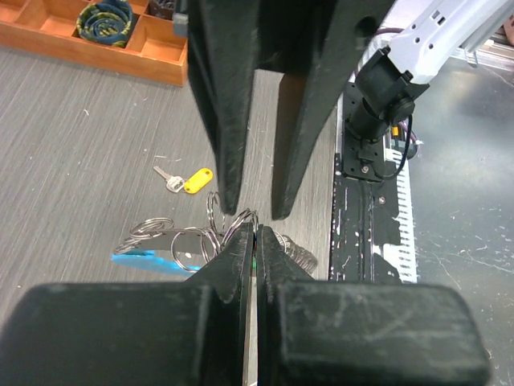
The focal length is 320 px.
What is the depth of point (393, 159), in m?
0.530
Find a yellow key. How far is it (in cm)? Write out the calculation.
Position in the image: (201, 178)
Opposite edges: (185, 191), (210, 170)
Apparent span = √((210 - 185)² + (191 - 170)²) = 33 px
True span ≈ 4.8 cm
Distance = focal length × true span / apparent span = 320 × 4.8 / 33 = 46.5 cm
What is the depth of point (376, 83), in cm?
42.5
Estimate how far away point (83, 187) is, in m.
0.428
